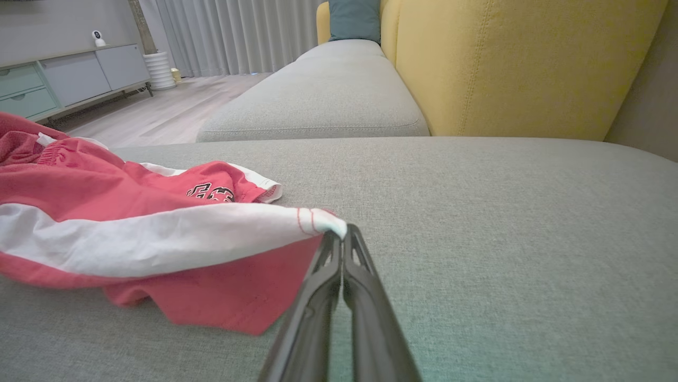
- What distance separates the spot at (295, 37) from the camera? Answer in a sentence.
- It's roughly 3.180 m from the lens.
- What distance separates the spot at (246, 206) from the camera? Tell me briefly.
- 0.106 m from the camera.
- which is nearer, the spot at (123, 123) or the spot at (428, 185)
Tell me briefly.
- the spot at (428, 185)
